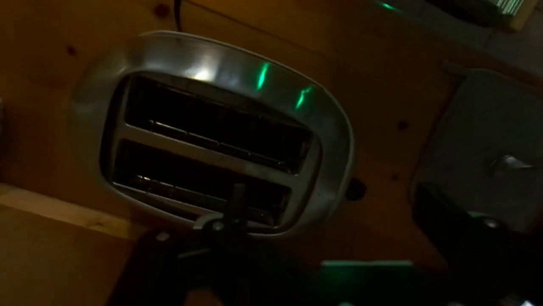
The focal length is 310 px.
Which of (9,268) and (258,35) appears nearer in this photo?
(258,35)

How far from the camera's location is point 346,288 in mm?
79

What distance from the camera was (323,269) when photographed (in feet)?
0.300

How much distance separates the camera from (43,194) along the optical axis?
1.423 feet

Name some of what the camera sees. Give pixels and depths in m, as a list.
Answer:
- small dark knob (356, 190): 0.289 m

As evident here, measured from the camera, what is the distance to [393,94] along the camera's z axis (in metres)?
0.413

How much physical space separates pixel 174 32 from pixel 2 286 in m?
0.442

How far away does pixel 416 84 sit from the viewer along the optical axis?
41.0cm

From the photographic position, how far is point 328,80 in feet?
1.325

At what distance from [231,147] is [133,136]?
0.075 metres

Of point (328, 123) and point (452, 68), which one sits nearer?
point (328, 123)

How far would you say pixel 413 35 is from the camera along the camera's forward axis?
0.391 metres

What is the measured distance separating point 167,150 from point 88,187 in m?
0.258

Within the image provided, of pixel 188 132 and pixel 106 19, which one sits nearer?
pixel 188 132

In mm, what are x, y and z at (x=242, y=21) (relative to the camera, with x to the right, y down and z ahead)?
(-38, -162, 379)

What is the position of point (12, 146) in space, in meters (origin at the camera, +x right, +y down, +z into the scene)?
(-0.343, -0.011, 0.411)

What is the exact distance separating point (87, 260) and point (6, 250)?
109 mm

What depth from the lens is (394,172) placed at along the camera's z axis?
445mm
